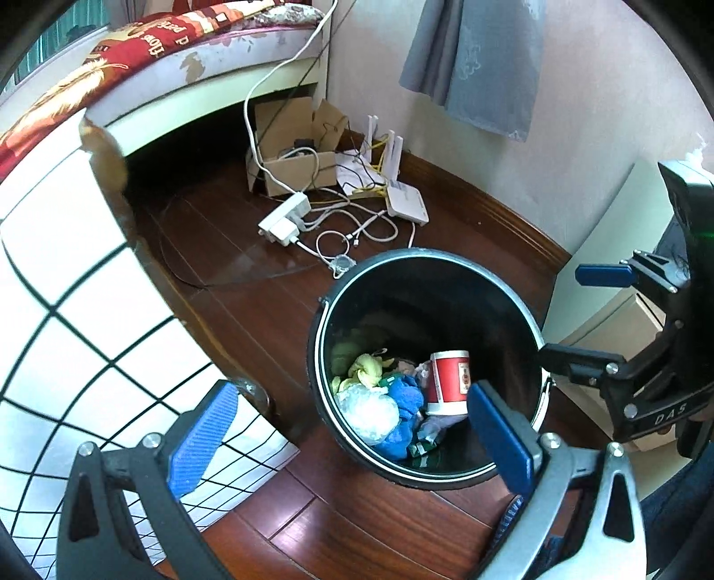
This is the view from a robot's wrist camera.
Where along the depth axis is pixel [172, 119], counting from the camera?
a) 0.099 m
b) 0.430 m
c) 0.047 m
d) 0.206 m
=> b) 0.430 m
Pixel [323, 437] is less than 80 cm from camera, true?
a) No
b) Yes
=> b) Yes
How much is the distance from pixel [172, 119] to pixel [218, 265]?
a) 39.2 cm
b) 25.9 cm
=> a) 39.2 cm
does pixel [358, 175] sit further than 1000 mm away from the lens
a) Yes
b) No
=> b) No
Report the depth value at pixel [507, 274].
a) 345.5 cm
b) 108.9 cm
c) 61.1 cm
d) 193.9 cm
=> c) 61.1 cm
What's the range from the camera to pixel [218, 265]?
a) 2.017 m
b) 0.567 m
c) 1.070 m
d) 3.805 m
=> b) 0.567 m
